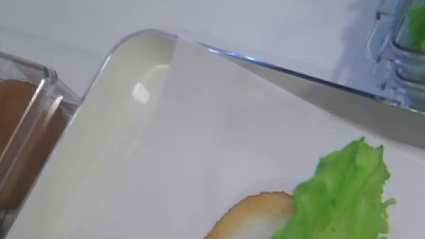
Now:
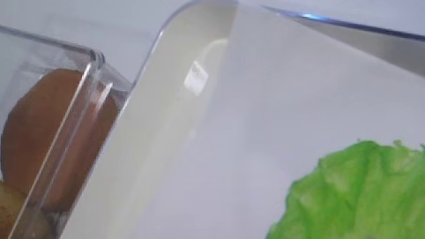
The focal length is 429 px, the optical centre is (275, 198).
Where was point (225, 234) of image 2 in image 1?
[161, 232]
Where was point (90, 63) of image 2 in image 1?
[43, 79]
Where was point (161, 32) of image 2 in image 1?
[109, 56]
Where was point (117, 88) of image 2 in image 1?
[67, 100]
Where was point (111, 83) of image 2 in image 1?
[61, 96]
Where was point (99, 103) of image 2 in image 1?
[49, 113]
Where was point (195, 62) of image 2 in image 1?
[138, 83]
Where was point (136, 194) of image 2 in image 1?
[80, 196]
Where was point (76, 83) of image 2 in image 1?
[26, 94]
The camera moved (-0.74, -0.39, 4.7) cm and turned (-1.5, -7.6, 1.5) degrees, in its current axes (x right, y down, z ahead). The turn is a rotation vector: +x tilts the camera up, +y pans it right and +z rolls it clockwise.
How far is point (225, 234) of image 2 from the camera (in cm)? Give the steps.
In image 1: (161, 232)
Lens distortion: small
Corrected for the turn = (161, 232) rotated by (1.5, 7.6, -1.5) degrees = (221, 222)
Disparity in y = 222 - 234 = -12 px
Pixels from centre = 222 - 198 = 24 px
Depth = (focal length · move down - pixels from centre · move ahead) / disparity = (429 · (-0.39) - 24 · 4.7) / (-12) = (-167.31 - 112.8) / (-12) = -280.11 / (-12) = 23.3 cm
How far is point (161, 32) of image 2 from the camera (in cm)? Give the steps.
In image 1: (109, 56)
Lens distortion: small
Corrected for the turn = (109, 56) rotated by (1.5, 7.6, -1.5) degrees = (167, 53)
Disparity in y = 53 - 32 = 21 px
Pixels from centre = 53 - 198 = -145 px
Depth = (focal length · move down - pixels from centre · move ahead) / disparity = (429 · (-0.39) - (-145) · 4.7) / 21 = (-167.31 - (-681.5)) / 21 = 514.19 / 21 = 24.5 cm
